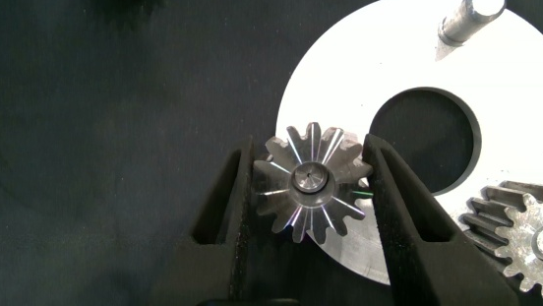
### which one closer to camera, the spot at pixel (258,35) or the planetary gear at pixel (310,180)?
The planetary gear at pixel (310,180)

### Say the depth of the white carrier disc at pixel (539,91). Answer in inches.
5.4 in

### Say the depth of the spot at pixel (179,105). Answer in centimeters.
16.6 cm

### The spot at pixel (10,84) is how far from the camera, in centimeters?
18.0 cm

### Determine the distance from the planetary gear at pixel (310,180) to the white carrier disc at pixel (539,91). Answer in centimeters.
11.3 cm

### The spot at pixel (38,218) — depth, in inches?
7.0 in

